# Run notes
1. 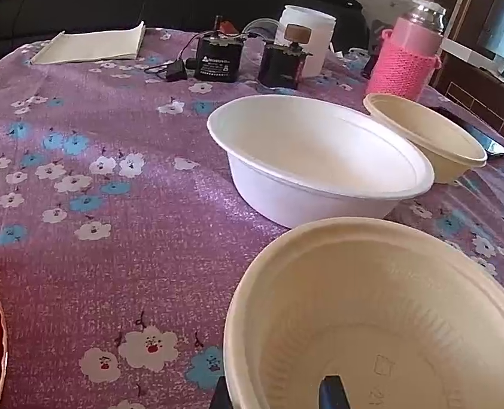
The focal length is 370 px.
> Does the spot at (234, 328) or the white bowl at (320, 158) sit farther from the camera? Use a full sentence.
Of the spot at (234, 328) and the white bowl at (320, 158), the camera is farther from the white bowl at (320, 158).
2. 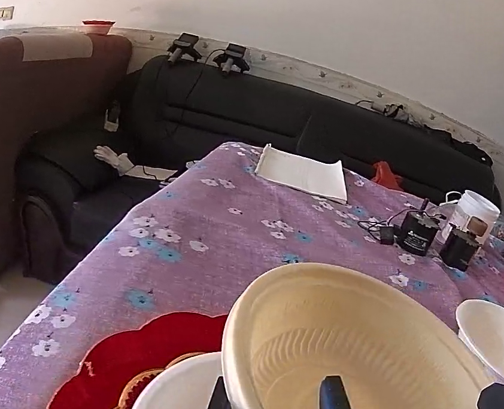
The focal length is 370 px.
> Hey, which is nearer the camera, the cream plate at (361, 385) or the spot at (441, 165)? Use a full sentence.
Of the spot at (441, 165) and the cream plate at (361, 385), the one nearer the lens is the cream plate at (361, 385).
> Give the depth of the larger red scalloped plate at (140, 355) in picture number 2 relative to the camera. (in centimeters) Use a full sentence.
Measured from the camera, the larger red scalloped plate at (140, 355) in picture number 2 is 19.8 cm away.
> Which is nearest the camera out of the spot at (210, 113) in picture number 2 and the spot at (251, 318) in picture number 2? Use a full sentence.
Comparing the spot at (210, 113) in picture number 2 and the spot at (251, 318) in picture number 2, the smaller distance from the camera belongs to the spot at (251, 318) in picture number 2.
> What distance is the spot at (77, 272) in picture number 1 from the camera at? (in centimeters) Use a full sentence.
The z-distance from the camera to the spot at (77, 272) in picture number 1 is 17.5 cm.
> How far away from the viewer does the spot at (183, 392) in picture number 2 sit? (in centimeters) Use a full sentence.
The spot at (183, 392) in picture number 2 is at a depth of 17.1 cm.
